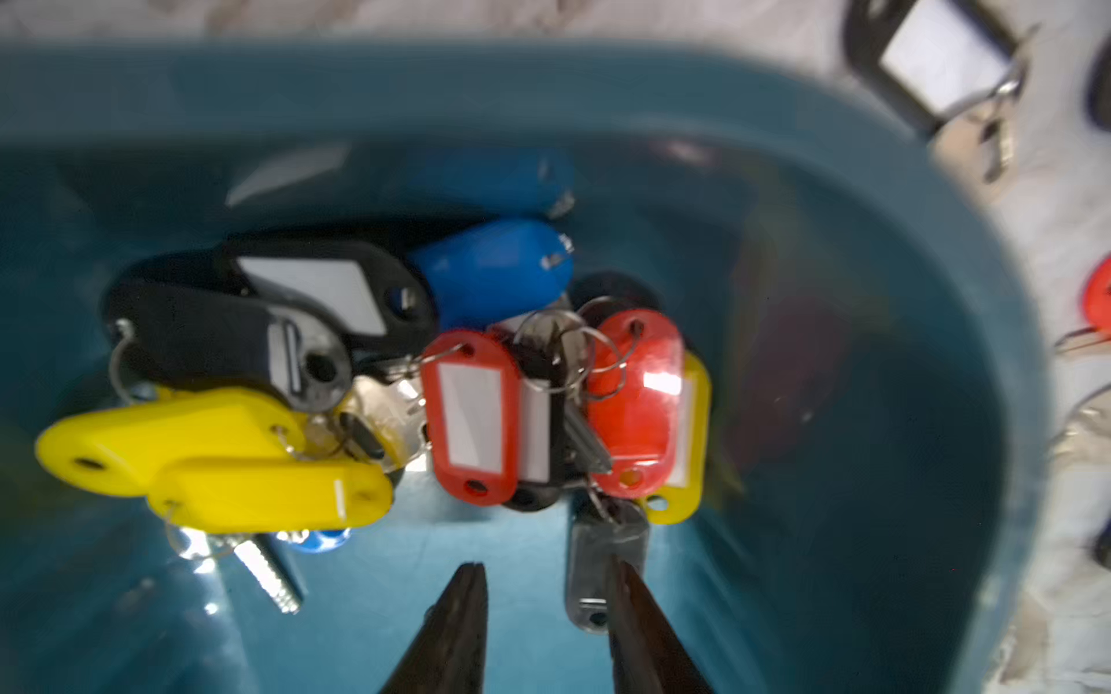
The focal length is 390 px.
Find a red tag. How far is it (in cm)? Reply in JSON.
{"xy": [468, 369], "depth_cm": 7.7}
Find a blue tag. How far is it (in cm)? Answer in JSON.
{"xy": [495, 270], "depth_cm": 7.3}
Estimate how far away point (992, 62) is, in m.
0.087
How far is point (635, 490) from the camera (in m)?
0.092
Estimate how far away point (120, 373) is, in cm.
7.9
